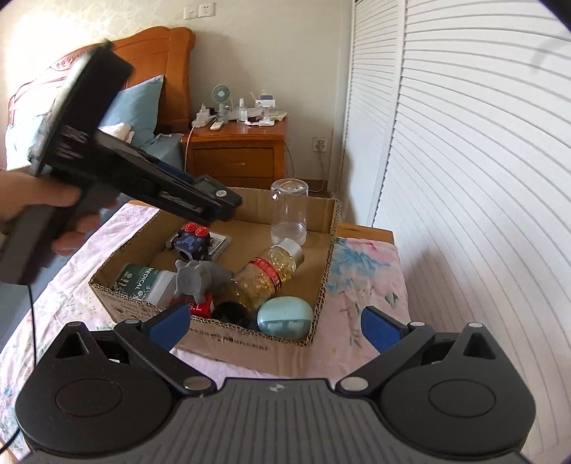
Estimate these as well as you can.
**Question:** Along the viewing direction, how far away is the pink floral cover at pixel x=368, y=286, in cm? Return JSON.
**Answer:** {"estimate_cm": 34.1}

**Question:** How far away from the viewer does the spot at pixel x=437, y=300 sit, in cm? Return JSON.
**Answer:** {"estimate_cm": 41.4}

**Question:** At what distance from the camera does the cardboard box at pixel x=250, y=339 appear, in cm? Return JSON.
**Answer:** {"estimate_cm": 20.9}

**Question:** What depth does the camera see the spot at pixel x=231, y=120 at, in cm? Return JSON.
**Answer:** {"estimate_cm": 127.7}

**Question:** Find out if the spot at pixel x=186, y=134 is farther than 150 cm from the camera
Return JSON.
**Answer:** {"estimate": false}

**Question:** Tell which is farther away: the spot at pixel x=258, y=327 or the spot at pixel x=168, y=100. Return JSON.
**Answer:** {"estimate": "spot at pixel x=168, y=100"}

